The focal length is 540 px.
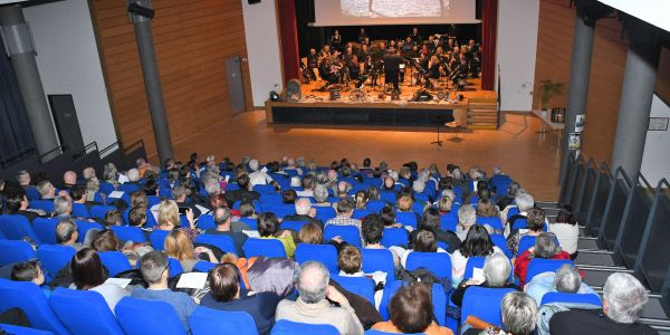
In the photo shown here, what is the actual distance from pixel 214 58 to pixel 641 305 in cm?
1458

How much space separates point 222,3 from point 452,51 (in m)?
7.75

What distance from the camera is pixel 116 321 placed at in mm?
4004

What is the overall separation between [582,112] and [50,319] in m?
9.38

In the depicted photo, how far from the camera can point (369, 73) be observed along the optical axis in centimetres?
1817

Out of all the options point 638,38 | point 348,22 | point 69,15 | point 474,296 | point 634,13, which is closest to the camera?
point 474,296

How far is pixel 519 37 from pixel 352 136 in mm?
5631

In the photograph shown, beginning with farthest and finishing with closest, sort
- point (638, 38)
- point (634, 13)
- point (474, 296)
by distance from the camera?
1. point (638, 38)
2. point (634, 13)
3. point (474, 296)

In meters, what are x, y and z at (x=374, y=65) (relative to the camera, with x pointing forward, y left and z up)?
(17.89, -1.31, 3.37)

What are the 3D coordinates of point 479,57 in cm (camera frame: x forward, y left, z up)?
(1841, -491, 374)

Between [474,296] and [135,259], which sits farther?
[135,259]

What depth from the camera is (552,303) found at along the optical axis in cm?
358

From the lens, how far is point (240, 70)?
57.6 feet

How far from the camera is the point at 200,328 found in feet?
11.8

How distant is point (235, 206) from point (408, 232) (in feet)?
8.73

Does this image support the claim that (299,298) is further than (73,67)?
No

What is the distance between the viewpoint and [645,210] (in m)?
5.77

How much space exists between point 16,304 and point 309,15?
1655 cm

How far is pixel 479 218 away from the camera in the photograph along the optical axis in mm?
6535

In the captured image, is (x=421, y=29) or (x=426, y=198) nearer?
(x=426, y=198)

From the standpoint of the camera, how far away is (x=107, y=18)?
12.1 metres

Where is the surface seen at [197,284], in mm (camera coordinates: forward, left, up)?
(4188, 1066, -902)

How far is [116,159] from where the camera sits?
40.0ft
